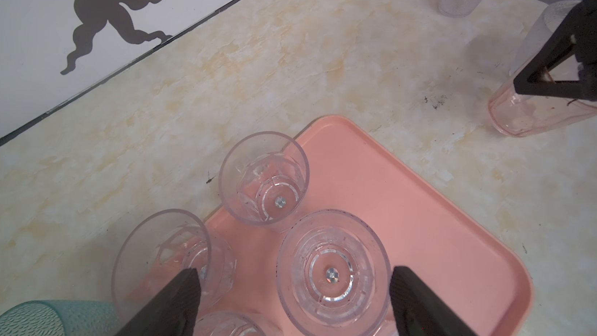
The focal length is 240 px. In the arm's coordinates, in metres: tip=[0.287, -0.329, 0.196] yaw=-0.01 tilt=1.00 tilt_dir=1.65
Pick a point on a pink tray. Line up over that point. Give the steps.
Pink tray: at (361, 182)
Spot straight below the gripper: (315, 291)
Offset right in the image ≈ 0.063 m
Offset up in the image ≈ 0.106 m
Image right, in the arm's axes = (cos(yaw), sin(yaw)) = (cos(-0.01), sin(-0.01)) = (1.000, -0.010)
Image up, in the arm's axes = (-sin(yaw), cos(yaw)) = (0.010, 1.000)
Move = offset right × image right + offset up × image up = 0.063 × (1.000, -0.010) + 0.106 × (0.010, 1.000) = (0.064, 0.105) m
New position = tip + move = (0.287, -0.329) + (0.064, 0.105) = (0.351, -0.224) m
Distance to move = √(0.064² + 0.105²) = 0.123 m
Lined up already (within 0.02 m)? 0.123 ≥ 0.02, so no
